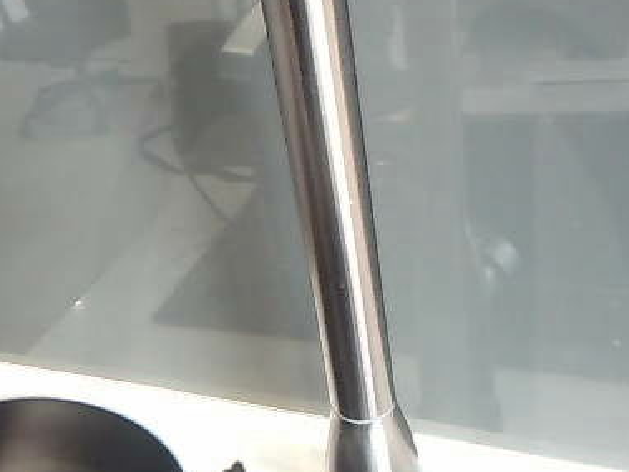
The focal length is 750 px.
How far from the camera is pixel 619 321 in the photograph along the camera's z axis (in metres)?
0.313

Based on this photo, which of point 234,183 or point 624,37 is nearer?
point 624,37

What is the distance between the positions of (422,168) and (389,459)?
0.370ft

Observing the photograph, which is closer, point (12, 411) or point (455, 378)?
point (12, 411)

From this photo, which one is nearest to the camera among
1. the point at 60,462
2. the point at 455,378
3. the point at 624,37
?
the point at 60,462

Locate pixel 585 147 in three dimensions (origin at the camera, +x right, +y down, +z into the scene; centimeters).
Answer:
(9.8, -3.3, 28.1)

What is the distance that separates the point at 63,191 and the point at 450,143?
0.194m

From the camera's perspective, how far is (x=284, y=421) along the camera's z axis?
41.0 centimetres

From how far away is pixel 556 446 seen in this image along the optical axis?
0.357 metres

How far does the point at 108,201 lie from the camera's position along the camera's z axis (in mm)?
365

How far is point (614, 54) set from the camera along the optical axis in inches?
10.25

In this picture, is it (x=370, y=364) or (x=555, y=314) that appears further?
(x=555, y=314)

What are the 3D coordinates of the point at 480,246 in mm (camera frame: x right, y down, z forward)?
(68, 4, 317)

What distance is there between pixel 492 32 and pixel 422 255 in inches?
3.98

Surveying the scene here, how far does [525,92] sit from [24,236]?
267 millimetres

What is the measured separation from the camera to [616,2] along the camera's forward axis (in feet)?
0.824

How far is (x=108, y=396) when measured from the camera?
17.37 inches

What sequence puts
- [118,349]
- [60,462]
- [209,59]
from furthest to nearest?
[118,349], [209,59], [60,462]

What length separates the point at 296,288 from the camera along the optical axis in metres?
0.358

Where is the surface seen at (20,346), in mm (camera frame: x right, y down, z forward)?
(-176, 66, 449)

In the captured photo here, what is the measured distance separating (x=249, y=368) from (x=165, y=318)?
0.052m

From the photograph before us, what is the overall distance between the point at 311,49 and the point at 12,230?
0.824 feet

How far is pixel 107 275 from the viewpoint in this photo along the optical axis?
1.290 feet
